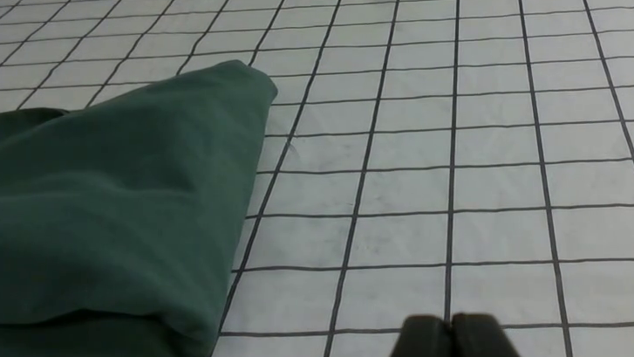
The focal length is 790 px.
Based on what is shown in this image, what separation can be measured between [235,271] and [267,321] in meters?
0.040

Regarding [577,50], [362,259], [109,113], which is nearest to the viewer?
[362,259]

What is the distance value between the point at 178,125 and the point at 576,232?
0.657 feet

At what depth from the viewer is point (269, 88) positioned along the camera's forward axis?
0.477 meters

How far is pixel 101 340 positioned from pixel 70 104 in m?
0.253

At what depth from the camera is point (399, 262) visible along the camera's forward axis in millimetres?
360

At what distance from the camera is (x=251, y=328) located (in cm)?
34.2

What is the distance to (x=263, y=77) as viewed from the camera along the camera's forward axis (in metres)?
0.476

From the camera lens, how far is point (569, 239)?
0.352 m

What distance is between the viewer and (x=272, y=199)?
0.418m

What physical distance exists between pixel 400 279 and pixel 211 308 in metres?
0.081

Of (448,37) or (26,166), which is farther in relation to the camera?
(448,37)

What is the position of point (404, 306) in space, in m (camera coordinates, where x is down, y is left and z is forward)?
(0.055, -0.037, 0.335)

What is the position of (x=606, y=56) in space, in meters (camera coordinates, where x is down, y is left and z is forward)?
(-0.079, -0.186, 0.492)

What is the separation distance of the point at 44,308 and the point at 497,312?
17.8 centimetres

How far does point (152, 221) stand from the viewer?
1.127ft

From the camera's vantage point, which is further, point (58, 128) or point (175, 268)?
point (58, 128)

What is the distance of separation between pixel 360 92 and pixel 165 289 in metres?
0.223

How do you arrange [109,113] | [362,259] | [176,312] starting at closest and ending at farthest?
[176,312]
[362,259]
[109,113]

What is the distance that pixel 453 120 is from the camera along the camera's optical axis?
457 millimetres

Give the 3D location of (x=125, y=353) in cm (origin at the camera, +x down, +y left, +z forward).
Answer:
(7.0, 7.6, 33.3)

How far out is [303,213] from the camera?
403mm
